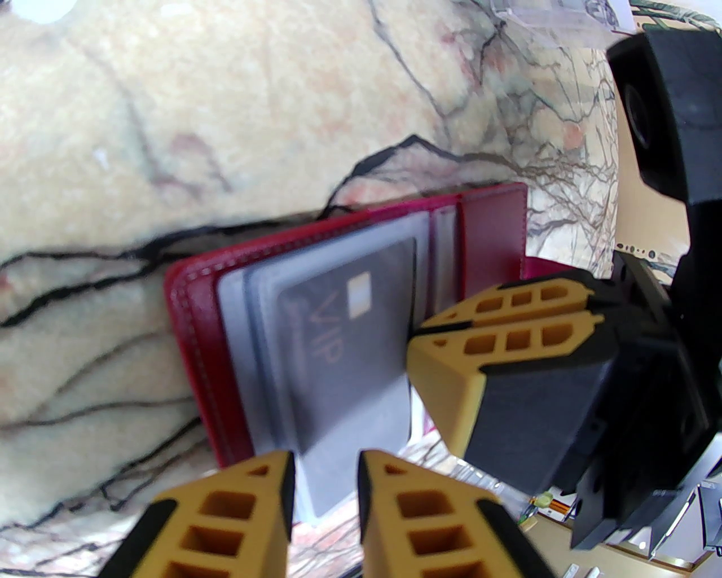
the point at column 440, row 214 vs the point at column 597, row 72, which is further away
Answer: The point at column 597, row 72.
The point at column 506, row 71 is how far from the camera?
Answer: About 143mm.
What's the as-the-crow-flies distance from the point at column 295, row 248 to the point at column 506, row 71?
Answer: About 141mm.
Which one is less deep in the scene, the point at column 496, row 84 or the point at column 368, row 476?
Answer: The point at column 368, row 476.
From the camera, how far is the point at column 295, row 248?
Answer: About 87mm.
Distance of the point at column 562, row 319 from the lens?
Answer: About 89mm.
Tell me the distance between the point at column 440, row 214 and the point at column 597, row 72.
Answer: About 367mm.
